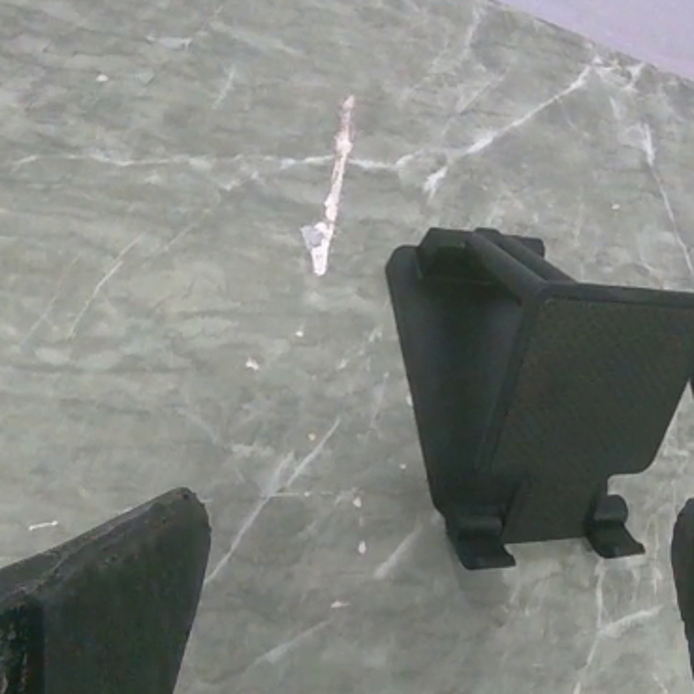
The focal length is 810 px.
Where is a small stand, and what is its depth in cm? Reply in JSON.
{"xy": [546, 356], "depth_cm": 24.0}
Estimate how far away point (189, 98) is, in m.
0.33
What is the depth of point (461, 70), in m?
0.41
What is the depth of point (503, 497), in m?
0.27
